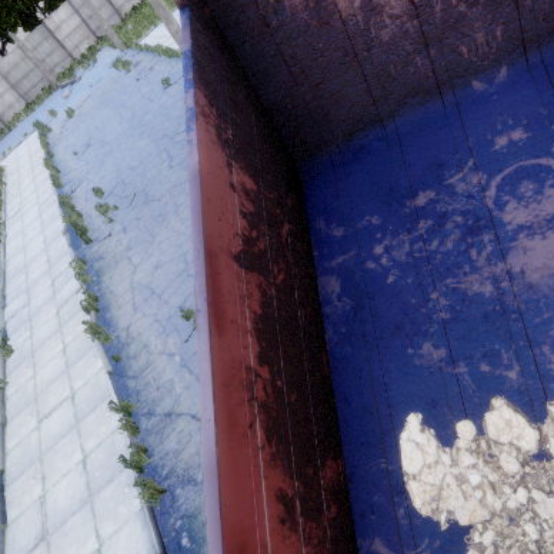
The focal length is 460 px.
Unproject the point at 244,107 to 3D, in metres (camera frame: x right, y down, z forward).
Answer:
(-0.21, -1.11, 3.26)

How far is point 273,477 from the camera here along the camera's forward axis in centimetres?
206

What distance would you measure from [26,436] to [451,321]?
33.3ft

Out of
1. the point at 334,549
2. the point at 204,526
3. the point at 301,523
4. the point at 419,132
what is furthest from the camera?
the point at 204,526

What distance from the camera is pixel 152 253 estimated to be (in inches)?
484

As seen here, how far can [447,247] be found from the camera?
9.96 feet

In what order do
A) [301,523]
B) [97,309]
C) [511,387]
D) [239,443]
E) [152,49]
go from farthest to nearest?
[152,49] → [97,309] → [511,387] → [301,523] → [239,443]

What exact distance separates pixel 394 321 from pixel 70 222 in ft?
54.2

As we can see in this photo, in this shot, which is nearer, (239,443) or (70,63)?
(239,443)

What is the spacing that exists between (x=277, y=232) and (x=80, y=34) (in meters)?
50.3

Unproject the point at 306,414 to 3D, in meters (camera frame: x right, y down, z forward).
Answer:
(0.17, 0.81, 2.58)

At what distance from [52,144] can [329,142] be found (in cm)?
2898

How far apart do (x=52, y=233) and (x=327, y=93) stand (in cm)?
1693

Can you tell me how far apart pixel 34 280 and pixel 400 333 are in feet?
51.0

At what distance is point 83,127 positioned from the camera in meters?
26.7

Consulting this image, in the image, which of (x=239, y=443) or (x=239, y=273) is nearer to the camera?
(x=239, y=443)

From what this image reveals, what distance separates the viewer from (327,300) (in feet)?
11.0

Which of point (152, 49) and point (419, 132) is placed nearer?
point (419, 132)

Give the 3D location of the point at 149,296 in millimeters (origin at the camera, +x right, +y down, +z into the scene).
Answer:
(-3012, 513, 10916)

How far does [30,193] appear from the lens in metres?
23.8

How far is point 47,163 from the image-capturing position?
2425 centimetres

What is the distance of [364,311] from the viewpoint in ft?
10.4

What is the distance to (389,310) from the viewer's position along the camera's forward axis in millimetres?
3079
